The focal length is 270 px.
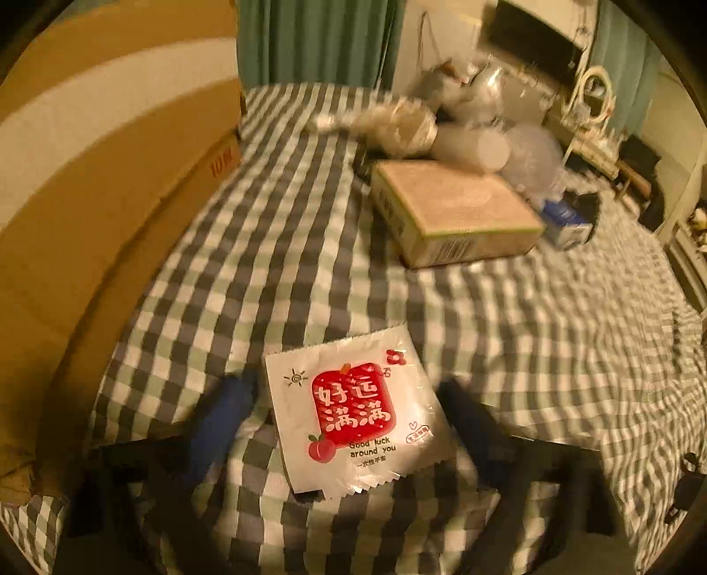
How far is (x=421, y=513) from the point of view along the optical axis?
0.249 feet

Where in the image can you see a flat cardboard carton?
(89, 186)

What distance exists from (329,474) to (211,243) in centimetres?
13.5

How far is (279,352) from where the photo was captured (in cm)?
11.1

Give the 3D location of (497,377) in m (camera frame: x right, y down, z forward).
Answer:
(0.073, 0.036, 0.111)

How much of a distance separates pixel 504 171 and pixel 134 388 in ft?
0.901

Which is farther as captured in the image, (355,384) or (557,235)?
(557,235)

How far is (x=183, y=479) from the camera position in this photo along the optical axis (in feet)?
0.169

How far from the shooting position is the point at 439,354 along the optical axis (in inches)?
4.56

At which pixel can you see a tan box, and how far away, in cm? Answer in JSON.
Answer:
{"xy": [450, 207], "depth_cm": 13.9}

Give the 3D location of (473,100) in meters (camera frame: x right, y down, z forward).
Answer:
(0.100, -0.155, 0.148)

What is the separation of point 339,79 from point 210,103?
1.866 meters

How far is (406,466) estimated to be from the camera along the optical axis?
0.086m

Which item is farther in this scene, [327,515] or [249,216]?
[249,216]

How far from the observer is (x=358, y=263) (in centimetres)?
14.2

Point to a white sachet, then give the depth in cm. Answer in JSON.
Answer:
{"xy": [353, 411], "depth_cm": 9.7}

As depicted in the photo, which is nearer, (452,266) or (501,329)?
(501,329)

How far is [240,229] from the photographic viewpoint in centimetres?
15.3

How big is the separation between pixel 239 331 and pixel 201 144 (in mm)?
111

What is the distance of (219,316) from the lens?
119 mm
